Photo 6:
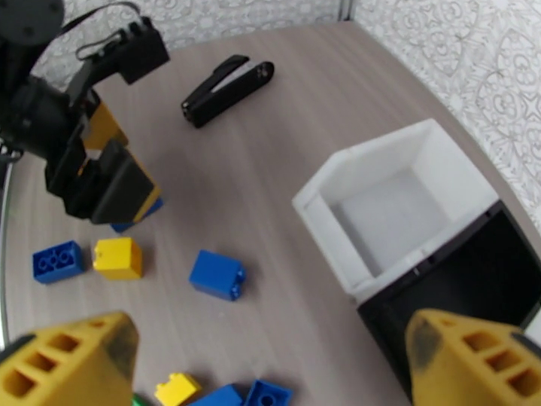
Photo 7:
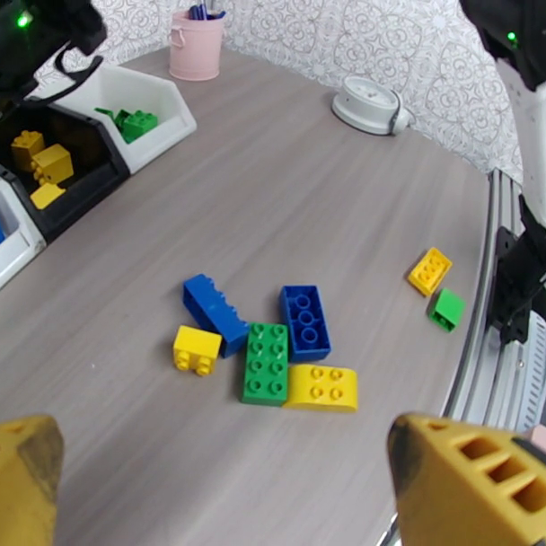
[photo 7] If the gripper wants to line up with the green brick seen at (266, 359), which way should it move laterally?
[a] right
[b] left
a

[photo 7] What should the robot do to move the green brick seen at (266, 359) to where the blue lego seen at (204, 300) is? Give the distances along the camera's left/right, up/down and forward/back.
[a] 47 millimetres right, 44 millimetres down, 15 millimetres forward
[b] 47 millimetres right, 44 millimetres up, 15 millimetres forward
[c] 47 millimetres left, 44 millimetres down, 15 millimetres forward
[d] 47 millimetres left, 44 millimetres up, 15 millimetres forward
d

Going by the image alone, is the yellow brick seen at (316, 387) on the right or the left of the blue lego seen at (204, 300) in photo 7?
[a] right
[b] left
a

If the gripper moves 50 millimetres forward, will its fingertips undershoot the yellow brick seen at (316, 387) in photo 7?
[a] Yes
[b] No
a

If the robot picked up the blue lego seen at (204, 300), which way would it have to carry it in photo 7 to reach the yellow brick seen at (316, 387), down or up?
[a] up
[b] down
b

